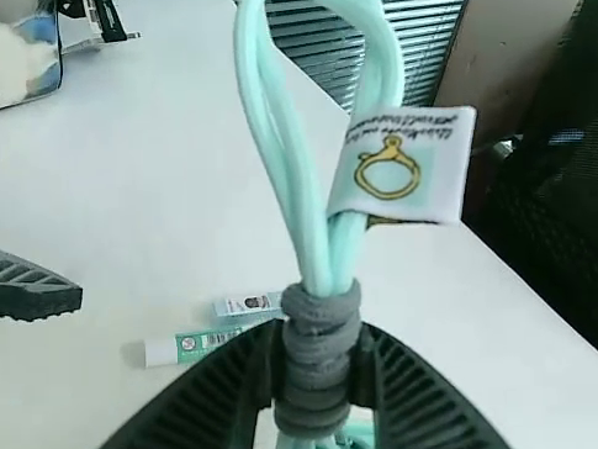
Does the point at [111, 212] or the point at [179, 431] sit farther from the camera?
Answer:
point at [111, 212]
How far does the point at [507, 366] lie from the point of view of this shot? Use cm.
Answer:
47.3
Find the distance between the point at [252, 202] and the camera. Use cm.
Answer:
53.0
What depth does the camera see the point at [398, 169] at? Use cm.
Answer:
11.6
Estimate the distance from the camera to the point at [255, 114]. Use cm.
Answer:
11.9
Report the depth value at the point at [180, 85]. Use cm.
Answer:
62.0
